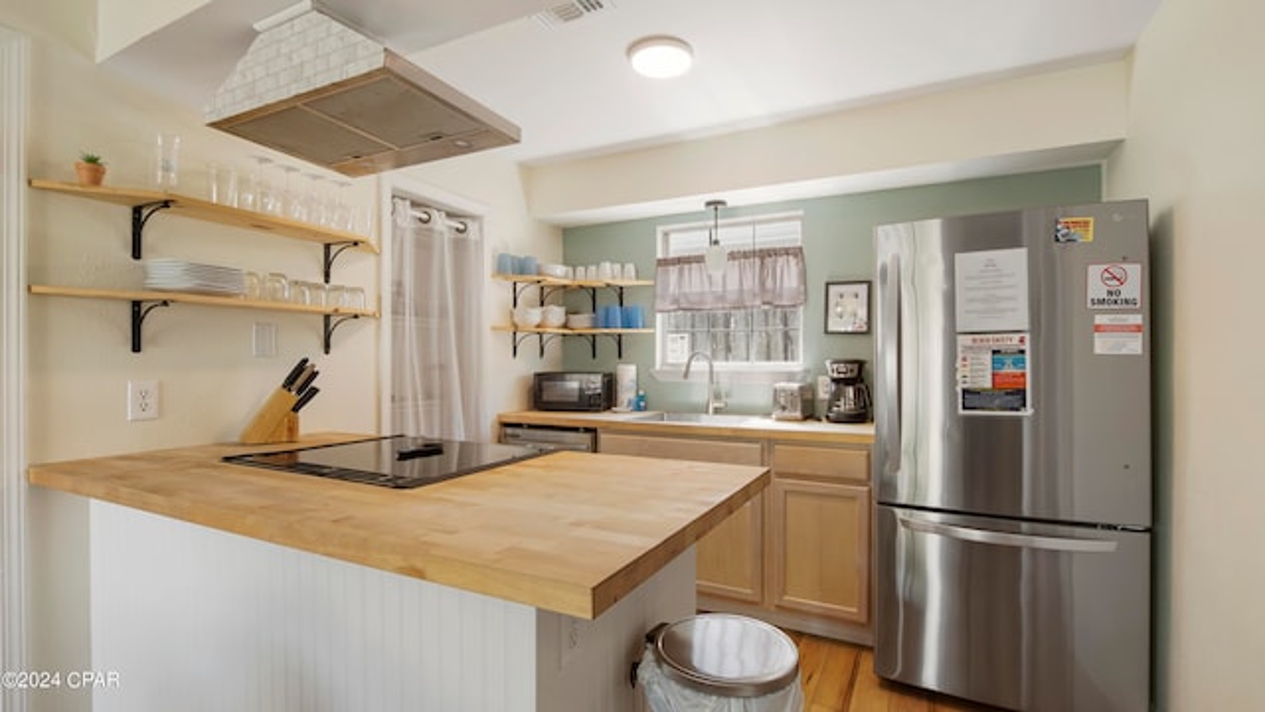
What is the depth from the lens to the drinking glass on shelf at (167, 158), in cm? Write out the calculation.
Edge pixels: (168, 134), (165, 190)
Actual size across the view ~ 16.9 cm
Size in pixels = sqrt((168 - 165)**2 + (190 - 134)**2) = 56 px
Focal length ~ 570 px
Depth = focal length * actual size / size in pixels = 570 * 16.9 / 56 = 172.0 cm
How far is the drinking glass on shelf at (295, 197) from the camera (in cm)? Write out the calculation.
Edge pixels: (285, 167), (300, 221)
Actual size across the view ~ 20.0 cm
Size in pixels = sqrt((300 - 285)**2 + (221 - 167)**2) = 56 px
Depth = focal length * actual size / size in pixels = 570 * 20.0 / 56 = 203.6 cm
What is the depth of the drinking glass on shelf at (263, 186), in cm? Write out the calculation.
Edge pixels: (263, 157), (266, 211)
Actual size across the view ~ 18.8 cm
Size in pixels = sqrt((266 - 263)**2 + (211 - 157)**2) = 54 px
Depth = focal length * actual size / size in pixels = 570 * 18.8 / 54 = 198.4 cm
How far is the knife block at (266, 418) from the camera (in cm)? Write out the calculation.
Edge pixels: (239, 435), (295, 435)
Actual size across the view ~ 19.5 cm
Size in pixels = 295 - 239 = 56 px
Depth = focal length * actual size / size in pixels = 570 * 19.5 / 56 = 198.5 cm
